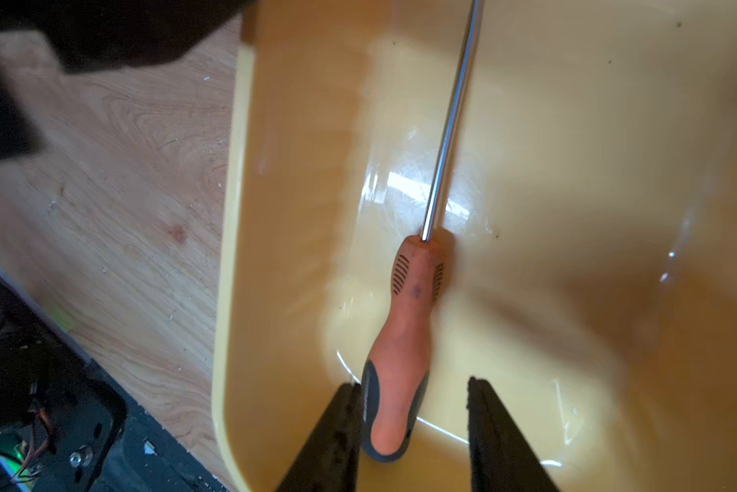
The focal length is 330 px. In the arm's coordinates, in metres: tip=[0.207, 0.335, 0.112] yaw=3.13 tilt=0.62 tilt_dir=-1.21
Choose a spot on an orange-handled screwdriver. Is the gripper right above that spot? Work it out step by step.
Orange-handled screwdriver: at (410, 322)
Going straight down, the gripper lands at: (451, 344)
Offset right in the image ≈ -0.015 m
Offset up in the image ≈ 0.012 m
Image right, in the arm's axes = (cos(yaw), sin(yaw)) = (cos(3.13), sin(3.13)) = (-1.000, 0.012)
Image up, in the arm's axes = (-sin(yaw), cos(yaw)) = (-0.012, -1.000)
Move = offset right × image right + offset up × image up = -0.015 × (-1.000, 0.012) + 0.012 × (-0.012, -1.000) = (0.015, -0.012) m
Target = tip + move = (0.207, 0.335) + (0.015, -0.012) = (0.222, 0.323) m
Distance to move = √(0.015² + (-0.012)²) = 0.019 m
Lined up (within 0.02 m)? 0.019 < 0.02, so yes
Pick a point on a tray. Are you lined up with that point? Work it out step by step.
Tray: at (590, 129)
Going straight down, the gripper lands at: (451, 344)
Offset right in the image ≈ 0.058 m
Offset up in the image ≈ 0.085 m
Image right, in the arm's axes = (cos(yaw), sin(yaw)) = (cos(3.13), sin(3.13)) = (-1.000, 0.012)
Image up, in the arm's axes = (-sin(yaw), cos(yaw)) = (-0.012, -1.000)
Move = offset right × image right + offset up × image up = 0.058 × (-1.000, 0.012) + 0.085 × (-0.012, -1.000) = (-0.059, -0.084) m
Target = tip + move = (0.207, 0.335) + (-0.059, -0.084) = (0.148, 0.251) m
Distance to move = √((-0.059)² + (-0.084)²) = 0.103 m
Lined up (within 0.02 m)? 0.103 ≥ 0.02, so no
